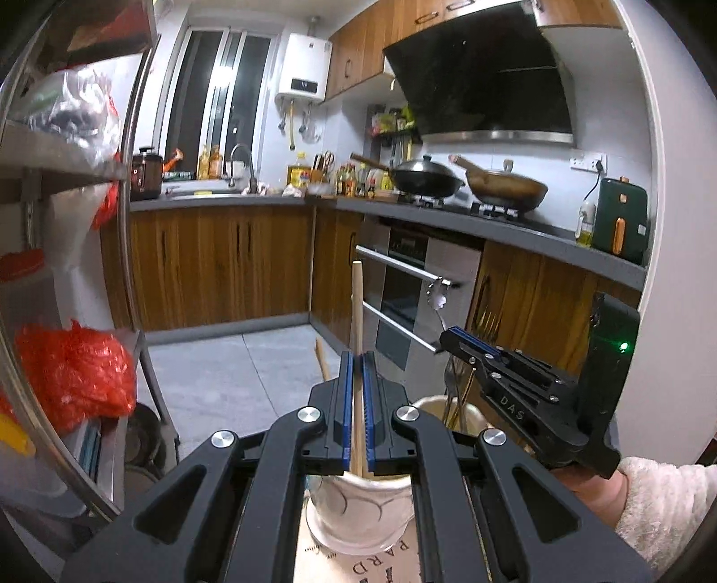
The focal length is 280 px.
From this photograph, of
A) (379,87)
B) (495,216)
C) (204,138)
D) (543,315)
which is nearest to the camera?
(543,315)

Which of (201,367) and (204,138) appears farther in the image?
(204,138)

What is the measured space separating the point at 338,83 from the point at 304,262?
4.114ft

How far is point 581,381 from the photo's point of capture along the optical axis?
132 mm

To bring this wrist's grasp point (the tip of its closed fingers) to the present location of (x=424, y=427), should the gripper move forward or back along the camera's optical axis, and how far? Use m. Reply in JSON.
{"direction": "back", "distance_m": 0.057}

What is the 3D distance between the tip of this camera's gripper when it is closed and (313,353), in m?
1.371

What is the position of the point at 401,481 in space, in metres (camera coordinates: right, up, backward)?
(0.027, -0.110, -0.134)

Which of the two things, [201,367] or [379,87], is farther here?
[379,87]

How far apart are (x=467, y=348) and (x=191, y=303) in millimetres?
1458

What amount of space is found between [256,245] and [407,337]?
37.43 inches

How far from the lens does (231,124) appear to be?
1.613 m

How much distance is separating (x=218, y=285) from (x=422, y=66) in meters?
1.558

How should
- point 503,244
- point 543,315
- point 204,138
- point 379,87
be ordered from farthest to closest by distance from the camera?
point 204,138 → point 379,87 → point 503,244 → point 543,315

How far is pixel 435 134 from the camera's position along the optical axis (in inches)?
51.02

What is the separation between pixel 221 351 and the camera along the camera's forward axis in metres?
1.335

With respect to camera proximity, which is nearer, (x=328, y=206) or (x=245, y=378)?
(x=245, y=378)

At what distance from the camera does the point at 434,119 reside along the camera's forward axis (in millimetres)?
1218

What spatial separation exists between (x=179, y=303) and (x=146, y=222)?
1.529ft

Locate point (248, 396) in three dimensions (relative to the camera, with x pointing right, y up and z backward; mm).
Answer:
(-463, -441, -1072)

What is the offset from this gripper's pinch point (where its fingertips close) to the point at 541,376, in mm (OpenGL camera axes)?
(154, -33, -53)

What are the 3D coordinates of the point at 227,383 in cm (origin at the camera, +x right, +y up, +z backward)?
(-58.3, -40.8, -112.2)

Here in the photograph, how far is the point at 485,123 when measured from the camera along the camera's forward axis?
100.3 centimetres

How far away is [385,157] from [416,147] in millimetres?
287

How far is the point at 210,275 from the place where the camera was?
1312 mm

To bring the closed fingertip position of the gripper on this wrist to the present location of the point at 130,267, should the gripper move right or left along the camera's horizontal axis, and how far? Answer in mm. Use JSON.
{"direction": "left", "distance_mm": 579}

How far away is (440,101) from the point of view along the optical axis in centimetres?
109.3

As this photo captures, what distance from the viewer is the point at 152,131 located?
44.77 inches
